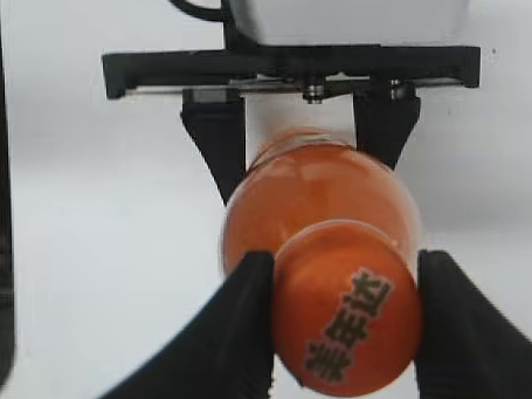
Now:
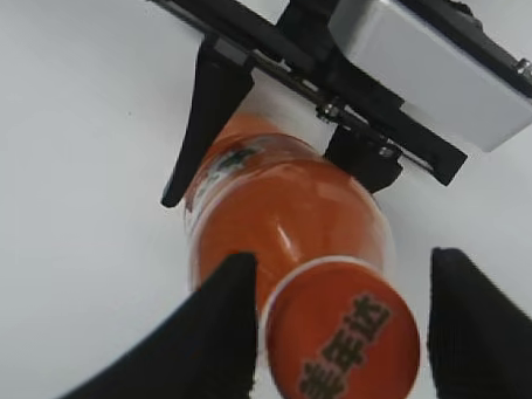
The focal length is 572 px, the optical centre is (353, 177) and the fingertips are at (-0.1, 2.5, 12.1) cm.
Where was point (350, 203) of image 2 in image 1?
[342, 174]
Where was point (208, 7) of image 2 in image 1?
[171, 71]
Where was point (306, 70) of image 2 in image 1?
[272, 71]
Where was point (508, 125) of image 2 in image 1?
[452, 1]
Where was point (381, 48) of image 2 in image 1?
[282, 14]
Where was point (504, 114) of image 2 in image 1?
out of view
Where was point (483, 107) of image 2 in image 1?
[413, 2]
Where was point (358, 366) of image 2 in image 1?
[362, 341]
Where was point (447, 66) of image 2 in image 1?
out of view
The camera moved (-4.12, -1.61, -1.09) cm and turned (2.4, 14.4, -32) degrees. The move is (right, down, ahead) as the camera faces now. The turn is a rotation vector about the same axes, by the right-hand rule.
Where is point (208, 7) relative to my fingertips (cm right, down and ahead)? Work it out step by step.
Match in image 1: (171, 71)
Lens distortion: small
Without the rotation = (171, 71) rotated by (-2.4, -14.4, 32) degrees = (96, -44)
Shift in x = 96 - 208 = -112 px
Pixels from centre = 96 - 353 = -257 px
Depth = (focal length * move right - pixels from centre * move ahead) / shift = (572 * (-4.12) - (-257) * (-1.09)) / (-112) = (-2356.64 - 280.13) / (-112) = -2636.77 / (-112) = 23.5 cm
Right of the camera = (x - centre x) * depth / focal length = (208 - 353) * 23.5 / 572 = -6.0 cm
Down from the camera = (y - centre y) * depth / focal length = (7 - 177) * 23.5 / 572 = -7.0 cm
Offset = (right, down, depth) - fingertips = (-6.0, -7.0, 23.5) - (-0.1, 2.5, 12.1) = (-5.9, -9.5, 11.4) cm
Between the fingers? no
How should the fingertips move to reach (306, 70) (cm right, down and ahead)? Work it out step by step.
Match in image 1: (272, 71)
Lens distortion: small
Without the rotation = (272, 71) rotated by (-2.4, -14.4, 32) degrees = (193, 21)
Shift in x = 193 - 306 = -113 px
Pixels from centre = 193 - 353 = -160 px
Depth = (focal length * move right - pixels from centre * move ahead) / shift = (572 * (-4.12) - (-160) * (-1.09)) / (-113) = (-2356.64 - 174.4) / (-113) = -2531.04 / (-113) = 22.4 cm
Right of the camera = (x - centre x) * depth / focal length = (306 - 353) * 22.4 / 572 = -1.8 cm
Down from the camera = (y - centre y) * depth / focal length = (70 - 177) * 22.4 / 572 = -4.2 cm
Offset = (right, down, depth) - fingertips = (-1.8, -4.2, 22.4) - (-0.1, 2.5, 12.1) = (-1.7, -6.7, 10.3) cm
Between the fingers? no
